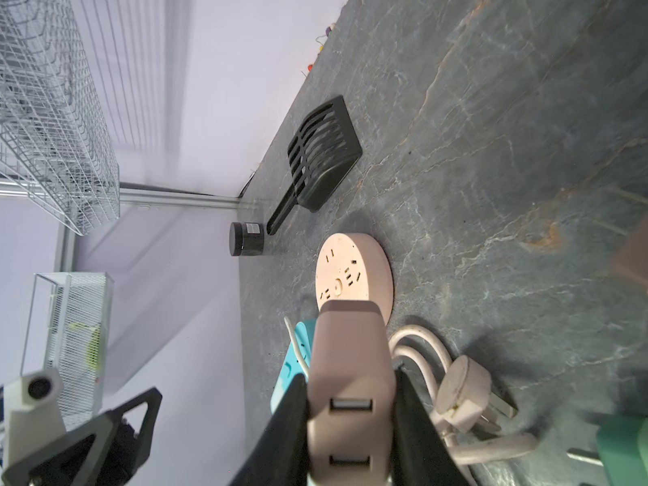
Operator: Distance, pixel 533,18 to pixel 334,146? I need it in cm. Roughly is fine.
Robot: Looks like 19 centimeters.
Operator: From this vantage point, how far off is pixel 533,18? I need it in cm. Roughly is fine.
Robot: 14 centimeters from the camera.
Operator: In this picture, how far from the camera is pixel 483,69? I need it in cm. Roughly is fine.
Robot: It's 17 centimeters away.
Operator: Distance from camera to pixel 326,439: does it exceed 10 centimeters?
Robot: no
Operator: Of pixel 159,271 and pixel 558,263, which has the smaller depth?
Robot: Pixel 558,263 sits closer.
